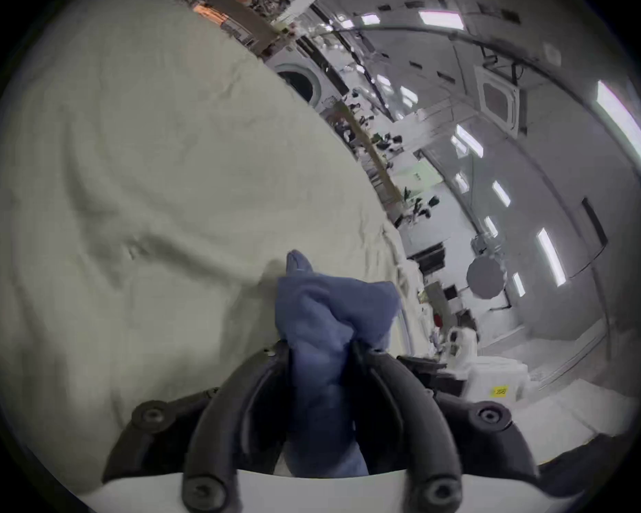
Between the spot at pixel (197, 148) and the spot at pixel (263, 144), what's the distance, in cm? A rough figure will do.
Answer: Straight line: 12cm.
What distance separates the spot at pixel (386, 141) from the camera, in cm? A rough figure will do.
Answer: It's roughly 384cm from the lens.
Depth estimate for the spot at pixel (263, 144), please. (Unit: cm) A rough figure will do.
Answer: About 23cm.
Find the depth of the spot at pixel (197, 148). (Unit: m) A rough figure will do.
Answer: About 0.13m from the camera.
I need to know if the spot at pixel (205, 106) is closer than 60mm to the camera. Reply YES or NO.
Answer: NO
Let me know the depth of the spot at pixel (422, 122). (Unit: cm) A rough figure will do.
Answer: Approximately 513cm.
